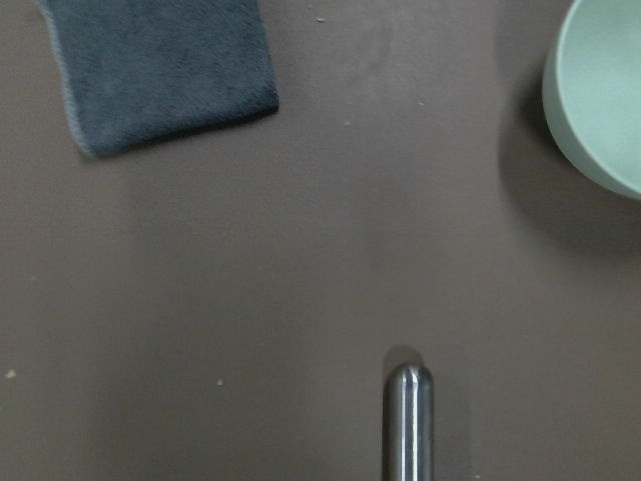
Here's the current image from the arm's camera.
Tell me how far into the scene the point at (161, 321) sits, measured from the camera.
27.5 centimeters.

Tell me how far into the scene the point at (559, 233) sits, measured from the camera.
27.8 centimeters.

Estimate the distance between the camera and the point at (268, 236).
27.8 centimeters.

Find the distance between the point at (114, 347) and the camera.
27.4 centimeters.

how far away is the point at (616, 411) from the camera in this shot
27.3 centimeters.

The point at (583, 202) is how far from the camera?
27.9 centimeters.

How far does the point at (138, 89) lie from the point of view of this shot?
27.1 centimeters.

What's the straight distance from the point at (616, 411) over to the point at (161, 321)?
27.4 centimeters.

